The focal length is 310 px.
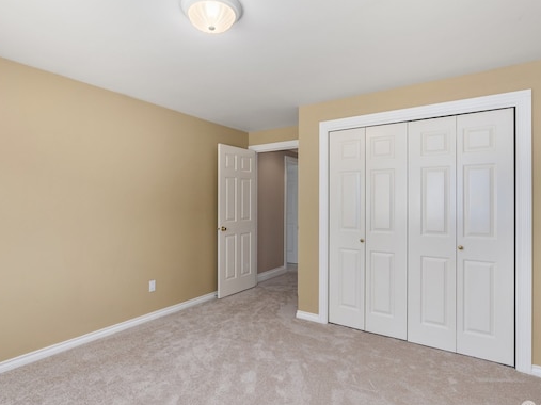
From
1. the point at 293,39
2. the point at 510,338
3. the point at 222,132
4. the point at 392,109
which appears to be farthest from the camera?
the point at 222,132

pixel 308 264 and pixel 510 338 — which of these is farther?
pixel 308 264

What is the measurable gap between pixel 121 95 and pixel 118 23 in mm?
1371

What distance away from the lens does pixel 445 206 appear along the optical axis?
9.04ft

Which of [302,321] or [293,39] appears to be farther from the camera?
[302,321]

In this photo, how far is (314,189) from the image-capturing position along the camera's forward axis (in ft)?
11.1

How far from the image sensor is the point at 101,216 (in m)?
2.93

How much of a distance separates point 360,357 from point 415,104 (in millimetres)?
2246

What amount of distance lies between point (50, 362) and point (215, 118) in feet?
9.94

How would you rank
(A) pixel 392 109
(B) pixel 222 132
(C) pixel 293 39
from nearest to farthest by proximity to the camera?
(C) pixel 293 39
(A) pixel 392 109
(B) pixel 222 132

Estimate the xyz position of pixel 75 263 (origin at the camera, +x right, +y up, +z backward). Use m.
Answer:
(-1.75, -0.55, -2.72)

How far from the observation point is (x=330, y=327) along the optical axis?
321 centimetres

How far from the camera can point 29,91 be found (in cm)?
240

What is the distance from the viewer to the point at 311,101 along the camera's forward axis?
3.32 meters

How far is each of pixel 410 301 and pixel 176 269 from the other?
2.52 metres

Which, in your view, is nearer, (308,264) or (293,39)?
(293,39)

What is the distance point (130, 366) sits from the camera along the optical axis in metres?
2.39

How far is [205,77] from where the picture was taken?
105 inches

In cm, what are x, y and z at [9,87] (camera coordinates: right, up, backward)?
(-199, 87, -229)

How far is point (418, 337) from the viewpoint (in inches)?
113

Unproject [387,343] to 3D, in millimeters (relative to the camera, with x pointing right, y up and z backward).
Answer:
(1051, -1274, -2874)

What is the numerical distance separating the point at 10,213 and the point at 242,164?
2.71 m

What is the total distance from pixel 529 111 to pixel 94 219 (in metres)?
3.72
